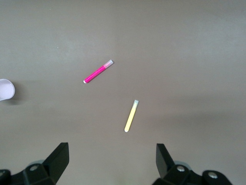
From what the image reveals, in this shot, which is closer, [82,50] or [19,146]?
[82,50]

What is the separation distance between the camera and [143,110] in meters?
0.578

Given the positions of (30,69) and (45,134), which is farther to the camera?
(45,134)

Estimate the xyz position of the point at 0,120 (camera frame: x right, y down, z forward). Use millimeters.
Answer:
(-516, 115, 614)

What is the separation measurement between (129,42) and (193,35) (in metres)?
0.232

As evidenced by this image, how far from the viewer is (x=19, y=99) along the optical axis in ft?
1.960

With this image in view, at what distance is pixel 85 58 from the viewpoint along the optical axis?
55.8 cm

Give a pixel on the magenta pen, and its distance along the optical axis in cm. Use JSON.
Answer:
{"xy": [98, 71], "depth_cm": 55.6}

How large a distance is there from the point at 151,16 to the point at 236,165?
666 millimetres

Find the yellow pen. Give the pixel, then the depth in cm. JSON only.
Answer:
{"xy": [131, 115], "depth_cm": 57.6}

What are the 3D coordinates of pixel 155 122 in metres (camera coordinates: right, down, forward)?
(0.122, 0.116, 0.583)

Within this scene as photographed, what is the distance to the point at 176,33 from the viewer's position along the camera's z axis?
0.526m

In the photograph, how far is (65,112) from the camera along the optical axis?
59.6 cm

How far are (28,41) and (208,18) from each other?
0.661m

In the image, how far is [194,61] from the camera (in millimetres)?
538

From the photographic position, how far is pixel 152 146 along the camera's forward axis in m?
0.601

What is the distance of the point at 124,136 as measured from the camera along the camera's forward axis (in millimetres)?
599

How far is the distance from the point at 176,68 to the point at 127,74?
18.4cm
